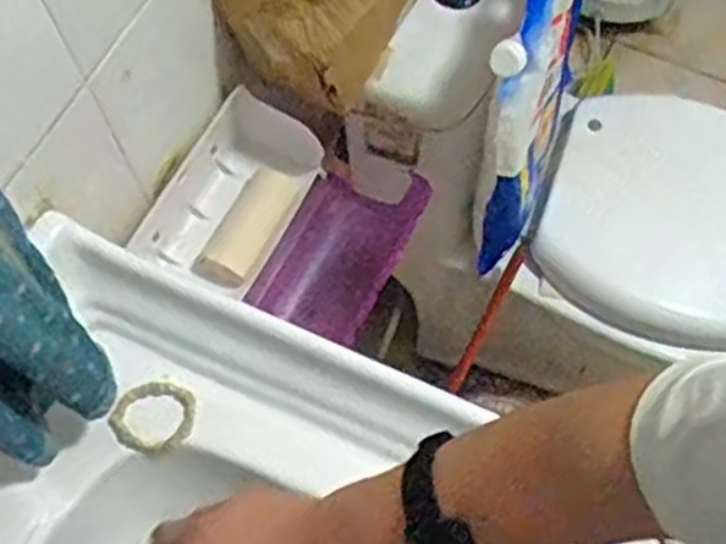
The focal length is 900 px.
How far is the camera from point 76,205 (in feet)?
2.481

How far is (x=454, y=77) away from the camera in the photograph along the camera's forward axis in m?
0.973

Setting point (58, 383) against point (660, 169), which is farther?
point (660, 169)

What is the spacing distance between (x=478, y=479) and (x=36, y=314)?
0.293 metres

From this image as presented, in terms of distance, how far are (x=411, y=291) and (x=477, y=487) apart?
0.840m

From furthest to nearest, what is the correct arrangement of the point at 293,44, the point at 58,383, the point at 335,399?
the point at 293,44 > the point at 335,399 > the point at 58,383

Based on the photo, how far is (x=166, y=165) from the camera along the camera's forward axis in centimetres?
89.1

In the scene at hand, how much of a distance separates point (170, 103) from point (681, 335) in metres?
0.644

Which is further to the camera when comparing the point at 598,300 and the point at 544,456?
the point at 598,300

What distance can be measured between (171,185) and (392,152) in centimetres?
22.6

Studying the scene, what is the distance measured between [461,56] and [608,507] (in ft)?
2.131

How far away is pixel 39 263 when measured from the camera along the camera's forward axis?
57.2 centimetres

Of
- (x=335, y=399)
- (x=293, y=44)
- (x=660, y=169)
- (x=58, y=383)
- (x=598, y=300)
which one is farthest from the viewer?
(x=660, y=169)

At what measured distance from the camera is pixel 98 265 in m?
0.723

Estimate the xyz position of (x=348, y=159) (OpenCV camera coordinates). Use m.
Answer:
(-0.014, -0.118, 0.949)

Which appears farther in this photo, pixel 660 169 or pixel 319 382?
pixel 660 169

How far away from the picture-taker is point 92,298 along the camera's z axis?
28.82 inches

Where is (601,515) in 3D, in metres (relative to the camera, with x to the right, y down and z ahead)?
(0.111, 0.113, 0.410)

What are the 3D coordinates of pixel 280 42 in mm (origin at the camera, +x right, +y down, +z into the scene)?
(-74, -209, 827)

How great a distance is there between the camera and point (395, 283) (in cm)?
126.0

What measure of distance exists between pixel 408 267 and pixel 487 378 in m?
0.252

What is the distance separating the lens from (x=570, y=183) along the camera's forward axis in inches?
51.75

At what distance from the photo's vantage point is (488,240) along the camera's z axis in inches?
42.61
